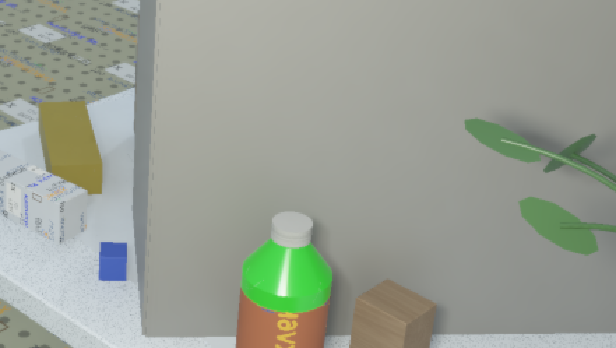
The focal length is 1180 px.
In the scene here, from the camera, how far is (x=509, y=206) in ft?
3.16

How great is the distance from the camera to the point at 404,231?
958 millimetres

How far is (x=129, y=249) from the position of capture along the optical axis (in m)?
1.08

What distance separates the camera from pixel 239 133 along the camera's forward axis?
89.0 centimetres

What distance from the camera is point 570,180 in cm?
96.2

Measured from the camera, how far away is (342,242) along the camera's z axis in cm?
95.3

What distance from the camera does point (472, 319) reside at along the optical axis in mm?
1012

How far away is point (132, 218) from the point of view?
1127 millimetres

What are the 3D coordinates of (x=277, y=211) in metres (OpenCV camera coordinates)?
(-0.024, 0.029, 0.929)

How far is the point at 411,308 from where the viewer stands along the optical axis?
93.8 cm

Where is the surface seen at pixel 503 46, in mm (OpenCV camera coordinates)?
(145, -95, 893)

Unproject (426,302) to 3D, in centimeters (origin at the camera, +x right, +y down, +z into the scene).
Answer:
(9.3, 10.1, 94.7)
